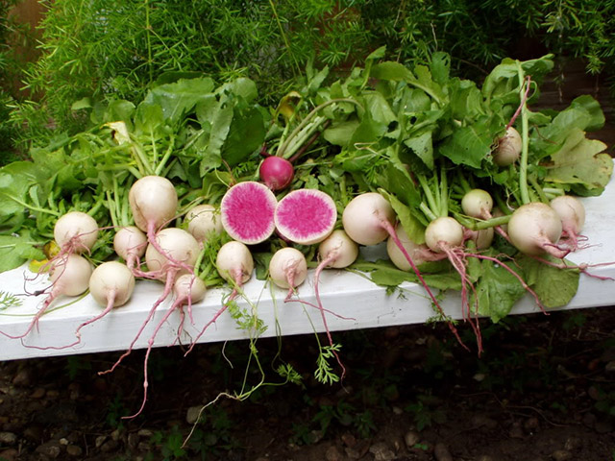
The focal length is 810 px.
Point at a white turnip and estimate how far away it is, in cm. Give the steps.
Position in the image: (536, 230)
Endpoints: (515, 209), (563, 256)
Size in the image = √((563 - 515)² + (256 - 209)²) = 67 px
Real size ≈ 6.3 cm
Depth = focal length × real size / size in the image = 810 × 6.3 / 67 = 76.2 cm
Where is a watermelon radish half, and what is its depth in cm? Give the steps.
Position in the image: (249, 212)
Endpoints: (247, 181), (250, 244)
Size in the image = √((250 - 247)² + (244 - 181)²) = 63 px
Real size ≈ 6.7 cm
Depth = focal length × real size / size in the image = 810 × 6.7 / 63 = 86.1 cm
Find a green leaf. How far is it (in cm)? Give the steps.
Position in the image: (180, 96)
Endpoints: (145, 102), (213, 84)
Size in the image = √((213 - 145)² + (102 - 84)²) = 70 px
Real size ≈ 8.1 cm
Depth = focal length × real size / size in the image = 810 × 8.1 / 70 = 93.7 cm
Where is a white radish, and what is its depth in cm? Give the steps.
Position in the image: (231, 273)
Endpoints: (186, 354), (243, 243)
Size in the image = √((243 - 186)² + (354 - 243)²) = 125 px
Real size ≈ 12.5 cm
Depth = focal length × real size / size in the image = 810 × 12.5 / 125 = 81.0 cm
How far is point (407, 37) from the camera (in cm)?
104.5
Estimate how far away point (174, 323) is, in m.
0.80
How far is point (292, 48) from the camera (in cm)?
105.6
